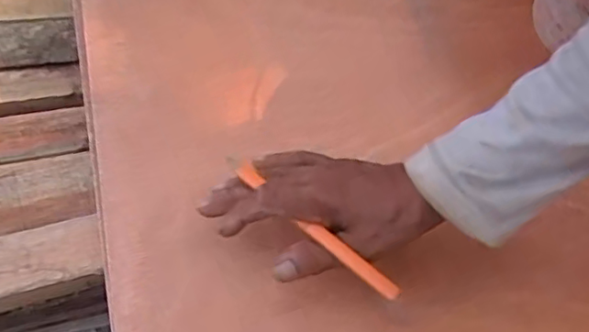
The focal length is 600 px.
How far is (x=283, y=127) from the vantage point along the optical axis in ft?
1.890

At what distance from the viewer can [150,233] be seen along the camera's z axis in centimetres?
50.8

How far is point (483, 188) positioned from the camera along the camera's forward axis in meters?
0.418

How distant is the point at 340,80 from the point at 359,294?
22.5 centimetres

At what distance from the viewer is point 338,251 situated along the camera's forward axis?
1.377 ft

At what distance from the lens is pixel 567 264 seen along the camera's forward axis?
0.529m

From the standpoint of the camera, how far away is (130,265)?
497mm

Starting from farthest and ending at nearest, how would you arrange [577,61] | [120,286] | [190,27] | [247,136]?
1. [190,27]
2. [247,136]
3. [120,286]
4. [577,61]

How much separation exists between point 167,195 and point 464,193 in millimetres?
253

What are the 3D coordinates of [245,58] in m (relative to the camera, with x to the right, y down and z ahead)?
(-0.050, -0.110, 0.612)

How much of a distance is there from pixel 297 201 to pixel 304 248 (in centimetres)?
4.1

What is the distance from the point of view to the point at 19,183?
554mm

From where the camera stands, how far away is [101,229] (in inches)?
20.22

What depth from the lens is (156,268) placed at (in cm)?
49.9

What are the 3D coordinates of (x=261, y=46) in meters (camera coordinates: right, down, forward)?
(-0.034, -0.125, 0.623)

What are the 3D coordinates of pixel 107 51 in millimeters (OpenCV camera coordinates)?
(-184, -113, 588)

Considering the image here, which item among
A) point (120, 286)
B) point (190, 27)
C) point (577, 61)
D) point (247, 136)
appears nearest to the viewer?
point (577, 61)

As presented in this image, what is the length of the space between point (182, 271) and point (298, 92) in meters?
0.214

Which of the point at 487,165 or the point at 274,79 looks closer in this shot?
the point at 487,165

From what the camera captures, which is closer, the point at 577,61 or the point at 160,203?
the point at 577,61

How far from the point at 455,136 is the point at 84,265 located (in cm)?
33.2

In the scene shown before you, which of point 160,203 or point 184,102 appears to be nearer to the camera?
point 160,203

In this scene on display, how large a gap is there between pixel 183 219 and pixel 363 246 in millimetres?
173
